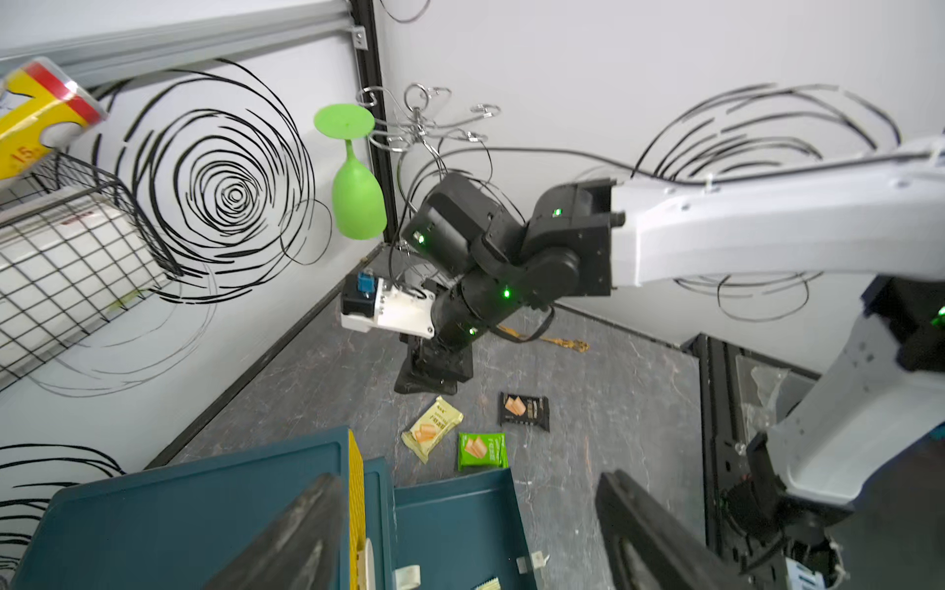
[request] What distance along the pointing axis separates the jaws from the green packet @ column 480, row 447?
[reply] ~27.9 centimetres.
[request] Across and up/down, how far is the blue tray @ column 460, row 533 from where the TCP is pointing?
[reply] Left by 1.1 centimetres, down by 35.6 centimetres.
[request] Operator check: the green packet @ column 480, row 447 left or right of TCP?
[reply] Right.
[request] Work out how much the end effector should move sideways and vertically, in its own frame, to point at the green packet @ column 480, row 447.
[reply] Right by 1.7 centimetres, down by 31.5 centimetres.
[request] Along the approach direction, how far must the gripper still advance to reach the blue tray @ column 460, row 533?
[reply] ~18.8 centimetres.
